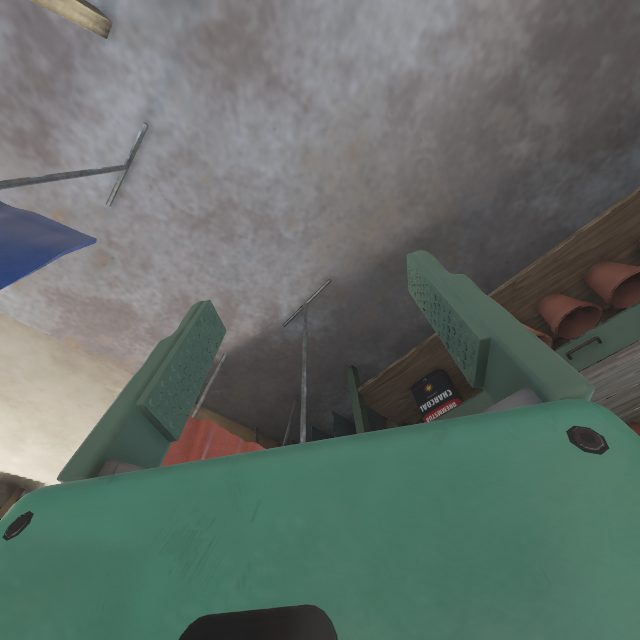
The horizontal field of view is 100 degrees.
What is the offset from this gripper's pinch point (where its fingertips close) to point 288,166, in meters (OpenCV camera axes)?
(-0.143, -0.713, 1.125)

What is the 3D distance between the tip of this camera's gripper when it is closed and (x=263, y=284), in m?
1.511

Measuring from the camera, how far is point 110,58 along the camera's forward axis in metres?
1.048

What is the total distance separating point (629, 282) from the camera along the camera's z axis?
1290mm

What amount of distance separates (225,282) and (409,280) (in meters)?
1.587

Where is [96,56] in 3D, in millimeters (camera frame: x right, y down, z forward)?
(-869, -1024, 1044)

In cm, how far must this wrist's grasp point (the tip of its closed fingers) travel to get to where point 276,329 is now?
167.2

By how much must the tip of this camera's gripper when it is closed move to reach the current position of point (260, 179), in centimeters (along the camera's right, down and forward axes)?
(-28.2, -66.5, 115.2)

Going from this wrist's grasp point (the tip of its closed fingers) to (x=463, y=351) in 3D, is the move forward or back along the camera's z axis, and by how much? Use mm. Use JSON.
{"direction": "back", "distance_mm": 57}

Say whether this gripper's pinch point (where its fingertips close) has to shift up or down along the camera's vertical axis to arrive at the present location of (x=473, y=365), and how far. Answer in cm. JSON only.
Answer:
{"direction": "down", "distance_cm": 2.7}

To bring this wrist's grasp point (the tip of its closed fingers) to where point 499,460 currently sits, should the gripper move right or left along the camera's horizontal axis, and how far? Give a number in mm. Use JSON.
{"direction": "right", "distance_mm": 31}

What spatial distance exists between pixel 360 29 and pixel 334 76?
0.165 metres

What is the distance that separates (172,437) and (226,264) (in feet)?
5.090

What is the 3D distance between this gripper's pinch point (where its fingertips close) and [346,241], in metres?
1.405

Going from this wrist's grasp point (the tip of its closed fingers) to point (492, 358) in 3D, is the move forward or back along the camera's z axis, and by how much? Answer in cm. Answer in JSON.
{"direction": "back", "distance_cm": 6.8}

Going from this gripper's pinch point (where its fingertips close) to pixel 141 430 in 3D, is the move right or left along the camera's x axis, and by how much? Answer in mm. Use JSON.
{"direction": "left", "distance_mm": 53}

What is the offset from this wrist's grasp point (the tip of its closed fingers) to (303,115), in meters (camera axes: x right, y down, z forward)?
(-0.066, -0.875, 1.021)

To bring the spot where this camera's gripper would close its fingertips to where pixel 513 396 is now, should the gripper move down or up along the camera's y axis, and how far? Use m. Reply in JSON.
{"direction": "down", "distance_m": 0.031}

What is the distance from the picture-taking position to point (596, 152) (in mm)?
1281

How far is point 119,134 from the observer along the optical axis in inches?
46.52
